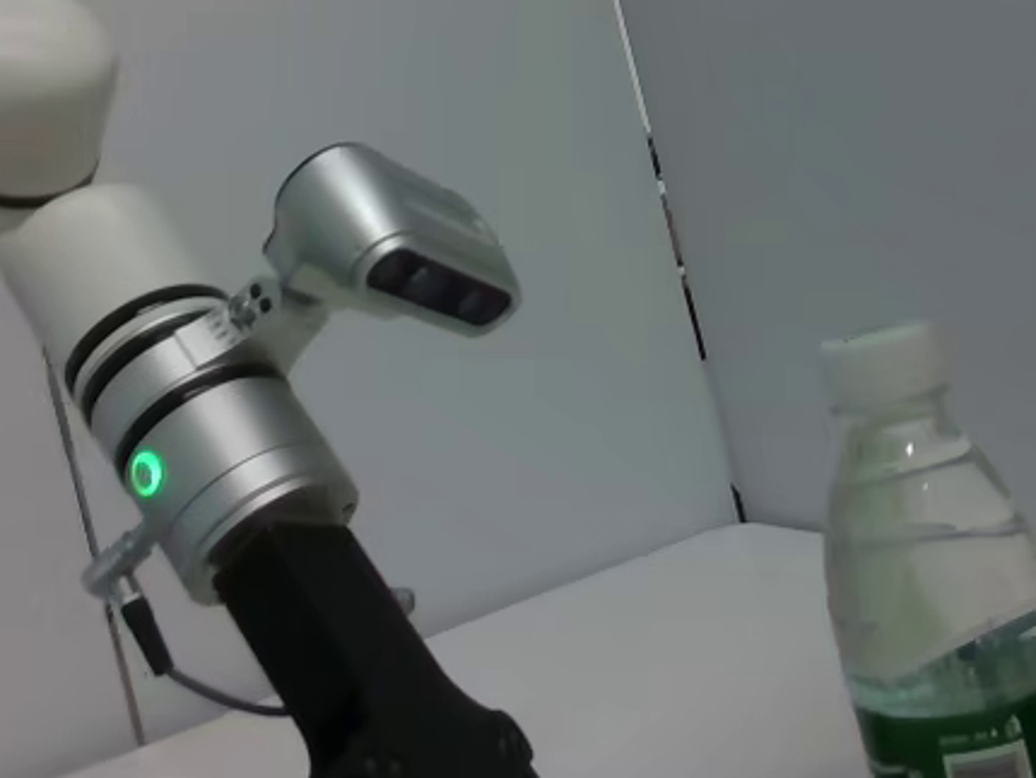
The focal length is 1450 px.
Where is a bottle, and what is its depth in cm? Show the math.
Pixel: (948, 637)
Opposite edges: (830, 594), (1032, 547)
Apparent span = √((1032 - 830)² + (594 - 547)²) = 207 px
True span ≈ 5.5 cm
Depth = focal length × true span / apparent span = 1450 × 5.5 / 207 = 38.5 cm
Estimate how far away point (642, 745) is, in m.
0.63
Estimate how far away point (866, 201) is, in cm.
79.7
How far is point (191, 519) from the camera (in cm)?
45.7
